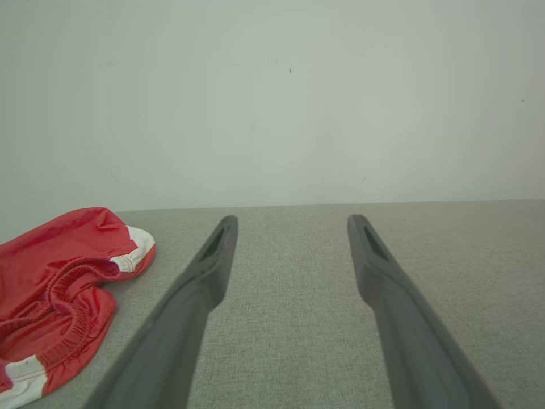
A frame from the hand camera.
Who's closer to the camera, the point at <9, 41> or the point at <242, 316>?
the point at <242, 316>
Q: distance between the point at <151, 218> and the point at <242, 316>?
29.6 cm
The point at <121, 276> vs the point at <222, 337>: how much deeper into the scene is the first?
4.8 cm
Tell me how far into the scene the point at <274, 221> sits, measured from the camera.
44.6 cm
Let me know the depth of the point at <151, 218>.
48.6 cm
What distance separates the point at <164, 95> from the camera?
60.4 cm
Length of the straight line joining the point at <222, 337> and the point at <121, 276>?
13.0 cm
